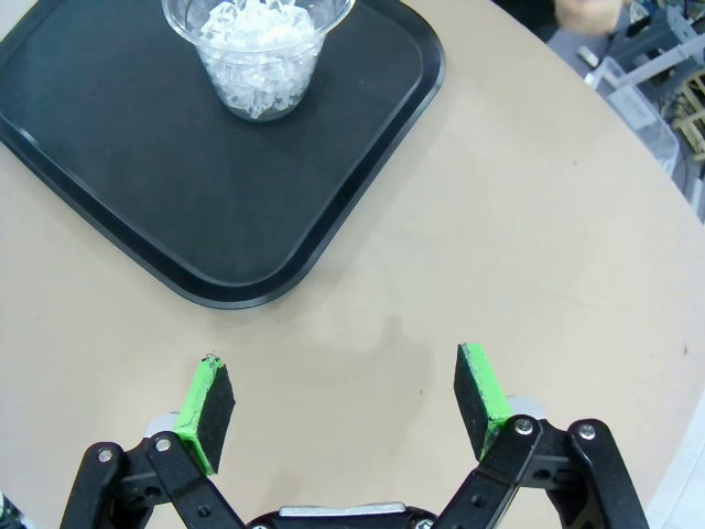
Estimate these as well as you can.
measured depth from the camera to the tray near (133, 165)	8.9 in
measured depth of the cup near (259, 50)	6.1 in
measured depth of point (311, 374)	9.5 in
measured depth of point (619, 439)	11.1 in
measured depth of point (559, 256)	11.0 in
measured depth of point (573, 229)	11.1 in
